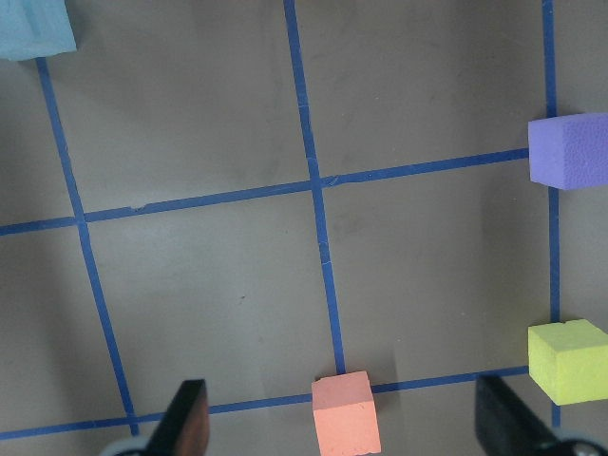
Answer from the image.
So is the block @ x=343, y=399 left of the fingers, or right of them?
right
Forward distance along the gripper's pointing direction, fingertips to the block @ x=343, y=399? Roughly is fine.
11 inches
